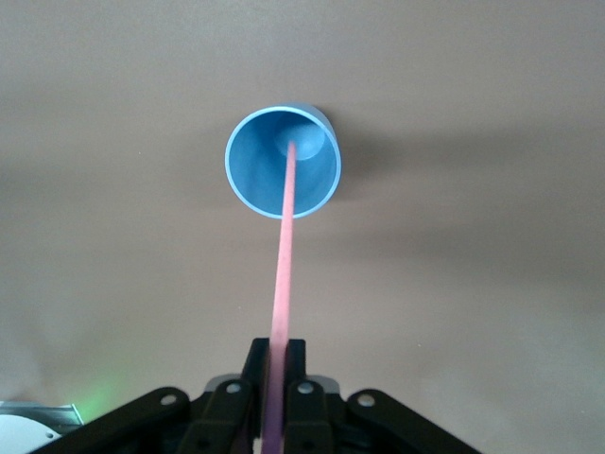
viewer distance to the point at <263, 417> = 12.4 cm
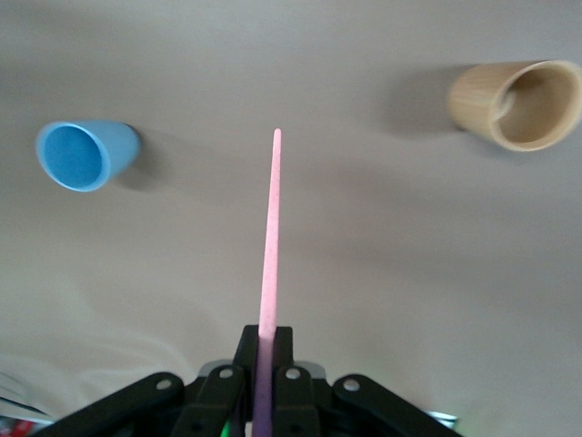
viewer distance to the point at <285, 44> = 42.9 cm
